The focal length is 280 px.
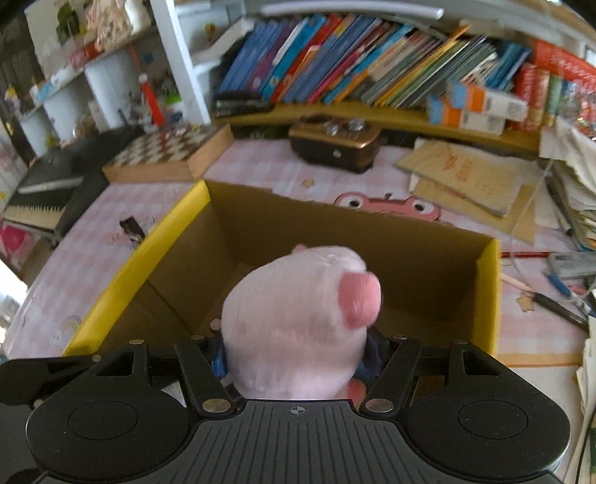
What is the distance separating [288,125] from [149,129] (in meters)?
0.43

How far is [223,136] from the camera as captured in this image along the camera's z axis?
0.49m

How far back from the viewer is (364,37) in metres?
0.37

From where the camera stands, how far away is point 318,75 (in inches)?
17.84

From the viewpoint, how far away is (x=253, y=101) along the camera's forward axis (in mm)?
506

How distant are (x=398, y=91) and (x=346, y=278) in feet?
1.61

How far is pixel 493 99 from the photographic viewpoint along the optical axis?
32.6cm

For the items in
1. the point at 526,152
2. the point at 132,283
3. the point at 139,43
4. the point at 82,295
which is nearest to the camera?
the point at 132,283

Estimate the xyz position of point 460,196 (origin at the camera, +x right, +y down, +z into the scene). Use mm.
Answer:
(221, -85, 330)

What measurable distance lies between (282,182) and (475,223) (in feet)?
0.92

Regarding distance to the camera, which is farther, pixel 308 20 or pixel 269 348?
pixel 308 20

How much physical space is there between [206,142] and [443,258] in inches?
17.06

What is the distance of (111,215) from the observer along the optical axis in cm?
43.8

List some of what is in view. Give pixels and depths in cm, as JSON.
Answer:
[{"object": "pink plush toy", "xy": [294, 320], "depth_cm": 8.8}]

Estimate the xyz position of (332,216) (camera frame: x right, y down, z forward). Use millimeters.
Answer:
(23, -29, 193)

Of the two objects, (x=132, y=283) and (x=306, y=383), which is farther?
(x=132, y=283)

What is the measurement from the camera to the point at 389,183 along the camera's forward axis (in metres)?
0.37

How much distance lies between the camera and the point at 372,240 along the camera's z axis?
7.66 inches
